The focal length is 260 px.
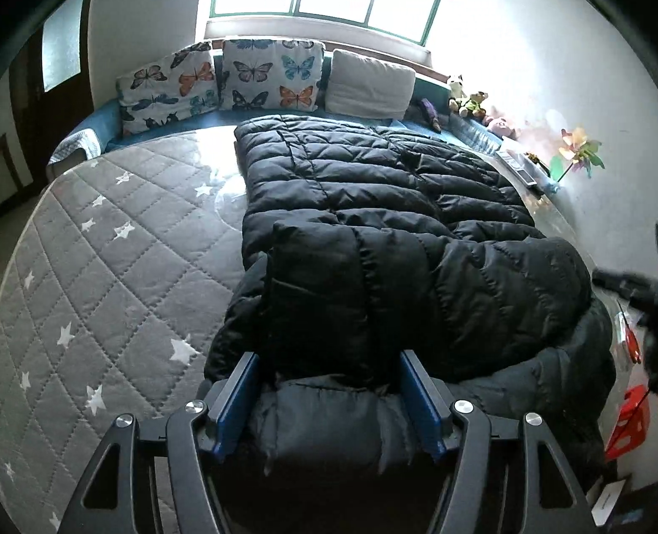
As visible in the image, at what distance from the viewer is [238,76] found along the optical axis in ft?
4.049

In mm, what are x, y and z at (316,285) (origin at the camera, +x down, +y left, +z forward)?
(9, 6, 122)

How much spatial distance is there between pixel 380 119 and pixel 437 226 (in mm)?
1780

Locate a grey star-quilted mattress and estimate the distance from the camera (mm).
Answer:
(107, 256), 201 mm

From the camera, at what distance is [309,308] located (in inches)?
4.67

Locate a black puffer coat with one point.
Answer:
[368,231]

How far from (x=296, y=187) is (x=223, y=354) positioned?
0.173 meters

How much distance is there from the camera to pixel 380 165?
12.74 inches

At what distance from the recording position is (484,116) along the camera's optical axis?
1598mm

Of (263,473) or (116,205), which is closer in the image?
(263,473)

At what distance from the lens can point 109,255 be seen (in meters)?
0.202

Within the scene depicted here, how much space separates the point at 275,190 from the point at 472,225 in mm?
233

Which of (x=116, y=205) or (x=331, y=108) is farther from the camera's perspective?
(x=331, y=108)

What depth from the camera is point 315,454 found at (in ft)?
0.252

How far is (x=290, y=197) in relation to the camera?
228 millimetres

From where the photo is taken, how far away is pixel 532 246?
0.602 ft

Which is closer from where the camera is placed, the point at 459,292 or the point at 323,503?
the point at 323,503

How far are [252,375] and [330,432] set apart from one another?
4.1cm

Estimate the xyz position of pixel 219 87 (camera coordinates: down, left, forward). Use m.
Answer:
(-1.169, 0.685, 1.242)
